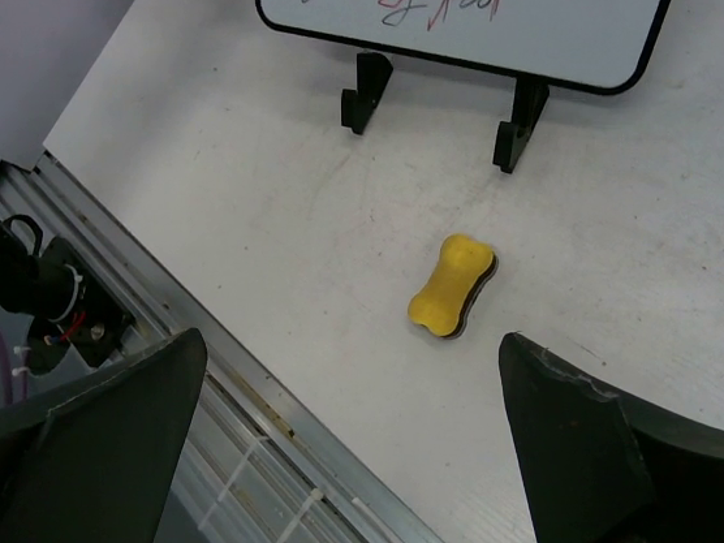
(1) to reach the eraser near (453, 287) do the jaws go right? (Y/N)
Solution: Y.
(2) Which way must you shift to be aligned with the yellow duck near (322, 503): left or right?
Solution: Not in frame.
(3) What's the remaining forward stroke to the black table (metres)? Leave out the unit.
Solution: Black table not found.
